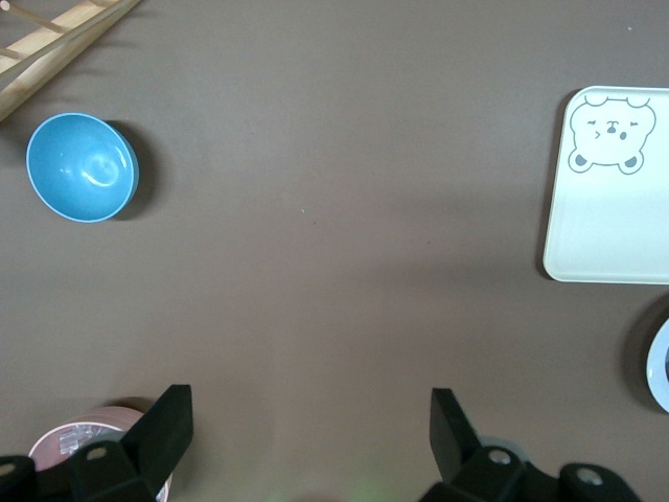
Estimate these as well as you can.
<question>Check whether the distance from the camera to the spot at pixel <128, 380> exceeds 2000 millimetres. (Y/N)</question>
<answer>N</answer>
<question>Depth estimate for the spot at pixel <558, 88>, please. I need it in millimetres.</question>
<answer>~535 millimetres</answer>
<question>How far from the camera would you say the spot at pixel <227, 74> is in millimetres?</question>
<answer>~530 millimetres</answer>
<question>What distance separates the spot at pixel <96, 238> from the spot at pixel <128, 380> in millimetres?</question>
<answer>~224 millimetres</answer>
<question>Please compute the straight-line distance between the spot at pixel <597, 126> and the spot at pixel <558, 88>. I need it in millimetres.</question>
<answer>~74 millimetres</answer>
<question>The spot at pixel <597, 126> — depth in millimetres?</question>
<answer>~543 millimetres</answer>
